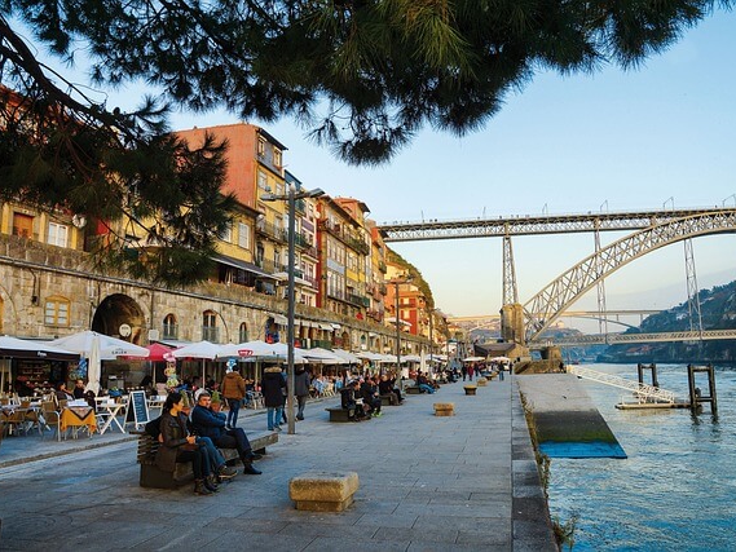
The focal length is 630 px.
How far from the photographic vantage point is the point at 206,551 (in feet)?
16.5

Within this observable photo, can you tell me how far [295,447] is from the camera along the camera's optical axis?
1151 centimetres

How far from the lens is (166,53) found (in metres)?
7.20

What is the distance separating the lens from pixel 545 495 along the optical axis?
6.82 meters

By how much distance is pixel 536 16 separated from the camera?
396cm

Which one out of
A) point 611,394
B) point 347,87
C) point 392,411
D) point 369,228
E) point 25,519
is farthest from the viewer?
point 369,228

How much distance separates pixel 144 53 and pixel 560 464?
15380 mm

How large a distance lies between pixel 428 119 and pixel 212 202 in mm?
2599

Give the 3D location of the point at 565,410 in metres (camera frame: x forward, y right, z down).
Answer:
(23.62, 7.52, 5.11)

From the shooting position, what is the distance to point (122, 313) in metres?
26.7

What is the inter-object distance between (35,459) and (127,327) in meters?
14.5

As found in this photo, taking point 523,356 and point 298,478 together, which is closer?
point 298,478

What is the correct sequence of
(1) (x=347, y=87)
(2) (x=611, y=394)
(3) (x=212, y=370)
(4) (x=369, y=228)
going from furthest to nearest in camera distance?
(4) (x=369, y=228), (2) (x=611, y=394), (3) (x=212, y=370), (1) (x=347, y=87)

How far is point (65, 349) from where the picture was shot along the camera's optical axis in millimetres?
15470

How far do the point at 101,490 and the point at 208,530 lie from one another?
254cm

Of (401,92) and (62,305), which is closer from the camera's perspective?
(401,92)

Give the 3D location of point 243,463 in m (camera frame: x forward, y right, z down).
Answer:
(8.44, -1.67, 2.53)

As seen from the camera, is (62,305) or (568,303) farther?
(568,303)

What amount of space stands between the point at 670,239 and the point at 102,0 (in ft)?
255

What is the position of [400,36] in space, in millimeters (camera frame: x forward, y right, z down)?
(3652, 189, -1399)

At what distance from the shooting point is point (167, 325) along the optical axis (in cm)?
2796

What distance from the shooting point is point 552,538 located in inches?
203

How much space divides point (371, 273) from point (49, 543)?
65.4m
